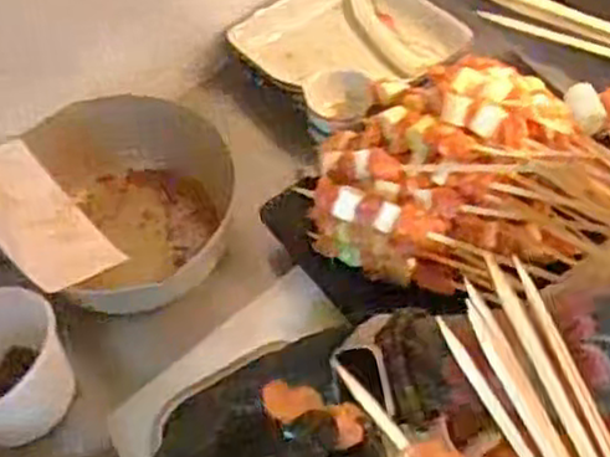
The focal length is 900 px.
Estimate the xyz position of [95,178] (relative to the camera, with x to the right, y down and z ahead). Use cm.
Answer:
(-19.3, -4.6, 83.2)

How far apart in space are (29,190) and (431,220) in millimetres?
335

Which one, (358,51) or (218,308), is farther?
(358,51)

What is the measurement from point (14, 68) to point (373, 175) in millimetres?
319

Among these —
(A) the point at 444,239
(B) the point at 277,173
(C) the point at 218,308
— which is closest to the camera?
(A) the point at 444,239

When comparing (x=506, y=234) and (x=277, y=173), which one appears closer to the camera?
(x=506, y=234)

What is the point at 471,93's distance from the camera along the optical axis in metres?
0.703

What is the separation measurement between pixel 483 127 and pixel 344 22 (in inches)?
10.36

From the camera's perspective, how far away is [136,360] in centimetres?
73.9

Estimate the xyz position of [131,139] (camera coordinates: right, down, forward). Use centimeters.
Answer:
(-16.2, -8.3, 84.4)

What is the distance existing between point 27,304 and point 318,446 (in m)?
0.414

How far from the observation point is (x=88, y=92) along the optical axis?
2.679 ft

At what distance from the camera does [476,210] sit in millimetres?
705

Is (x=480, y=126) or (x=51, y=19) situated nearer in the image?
(x=480, y=126)

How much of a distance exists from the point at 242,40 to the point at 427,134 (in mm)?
242

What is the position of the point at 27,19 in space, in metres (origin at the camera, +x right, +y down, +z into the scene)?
(-0.234, -0.177, 0.771)

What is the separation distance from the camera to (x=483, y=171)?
2.298 ft

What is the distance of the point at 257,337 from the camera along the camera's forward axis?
28.54 inches

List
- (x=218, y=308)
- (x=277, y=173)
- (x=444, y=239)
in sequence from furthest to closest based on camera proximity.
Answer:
(x=277, y=173)
(x=218, y=308)
(x=444, y=239)

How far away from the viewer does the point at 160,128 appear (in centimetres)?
85.8

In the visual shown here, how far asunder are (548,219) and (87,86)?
1.381ft

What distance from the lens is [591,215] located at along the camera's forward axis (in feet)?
2.286

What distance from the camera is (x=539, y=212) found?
0.702 meters
